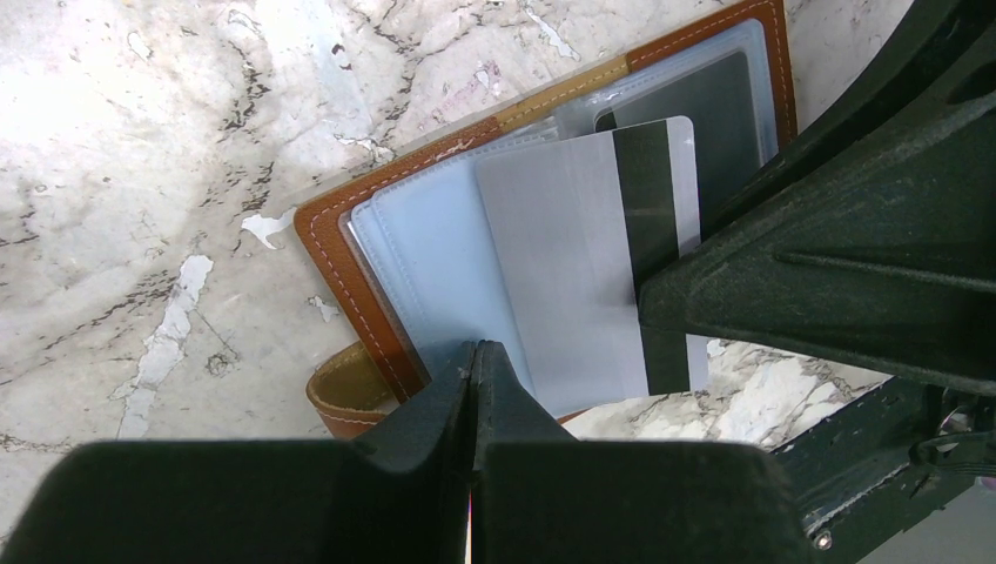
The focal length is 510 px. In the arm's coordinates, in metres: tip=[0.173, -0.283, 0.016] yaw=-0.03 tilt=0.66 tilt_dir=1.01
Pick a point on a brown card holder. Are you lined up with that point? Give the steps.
Brown card holder: pixel (371, 375)
Going straight down, the gripper lands at: (468, 340)
Gap right in the picture ~ -0.030 m
Gap up in the picture ~ -0.004 m
Picture right, in the arm's axes = (cos(yaw), sin(yaw)) = (cos(-0.03), sin(-0.03)) = (1.000, -0.030)
Picture up, in the arm's axes = (-sin(yaw), cos(yaw)) = (0.030, 1.000)
Move = gap right * picture right + gap up * picture up = -0.030 * (1.000, -0.030) + (-0.004) * (0.030, 1.000) = (-0.030, -0.003) m
Target = tip + move = (0.173, -0.283) + (-0.030, -0.003) = (0.143, -0.286) m
Length of the move = sqrt((-0.030)**2 + (-0.003)**2) = 0.030 m
Lined up (within 0.02 m)? 0.030 >= 0.02, so no
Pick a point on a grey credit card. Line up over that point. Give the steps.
Grey credit card: pixel (590, 199)
Going straight down, the gripper lands at: (468, 340)
Gap right in the picture ~ 0.028 m
Gap up in the picture ~ 0.045 m
Picture right, in the arm's axes = (cos(yaw), sin(yaw)) = (cos(-0.03), sin(-0.03)) = (1.000, -0.030)
Picture up, in the arm's axes = (-sin(yaw), cos(yaw)) = (0.030, 1.000)
Move = gap right * picture right + gap up * picture up = 0.028 * (1.000, -0.030) + 0.045 * (0.030, 1.000) = (0.029, 0.044) m
Target = tip + move = (0.173, -0.283) + (0.029, 0.044) = (0.202, -0.239) m
Length of the move = sqrt(0.029**2 + 0.044**2) = 0.053 m
Lined up to begin with (within 0.02 m)? 0.053 >= 0.02, so no
